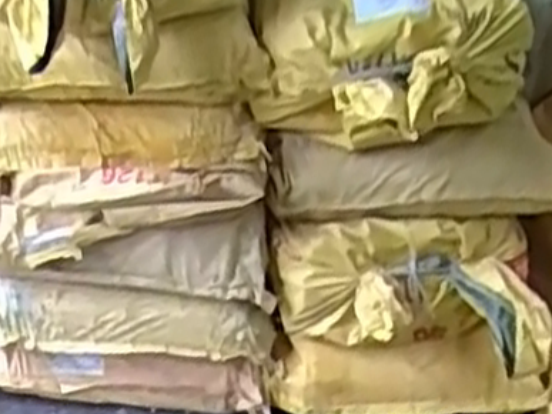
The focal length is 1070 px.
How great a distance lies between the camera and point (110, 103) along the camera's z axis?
147.4 centimetres

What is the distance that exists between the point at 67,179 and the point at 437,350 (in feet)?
2.031

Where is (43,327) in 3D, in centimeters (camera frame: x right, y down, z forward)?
(-35.8, 18.6, 163.2)

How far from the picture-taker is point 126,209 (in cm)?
152.4

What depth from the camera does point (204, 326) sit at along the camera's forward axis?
1.606m

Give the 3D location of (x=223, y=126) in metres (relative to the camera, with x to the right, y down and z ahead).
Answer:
(-0.074, -0.113, 1.510)

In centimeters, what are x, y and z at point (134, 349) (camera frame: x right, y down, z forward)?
(-22.0, 22.1, 166.1)

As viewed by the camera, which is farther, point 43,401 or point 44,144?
point 43,401

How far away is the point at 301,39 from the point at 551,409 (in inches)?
27.23

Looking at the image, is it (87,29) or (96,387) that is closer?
(87,29)

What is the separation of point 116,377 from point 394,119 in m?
0.663

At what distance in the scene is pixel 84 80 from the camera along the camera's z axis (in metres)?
1.395

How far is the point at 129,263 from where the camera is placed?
1.596 meters

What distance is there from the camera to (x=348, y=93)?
1.401m

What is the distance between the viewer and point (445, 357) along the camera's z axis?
167.0 cm

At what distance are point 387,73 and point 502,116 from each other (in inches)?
7.37

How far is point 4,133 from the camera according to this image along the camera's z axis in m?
1.531

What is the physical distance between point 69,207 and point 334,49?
439mm

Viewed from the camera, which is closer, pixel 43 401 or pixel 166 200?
pixel 166 200

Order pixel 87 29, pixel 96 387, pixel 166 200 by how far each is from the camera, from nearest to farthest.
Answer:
pixel 87 29
pixel 166 200
pixel 96 387

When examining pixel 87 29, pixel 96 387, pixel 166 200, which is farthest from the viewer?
pixel 96 387

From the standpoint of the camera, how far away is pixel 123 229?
60.97 inches

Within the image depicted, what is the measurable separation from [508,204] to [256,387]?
0.474m
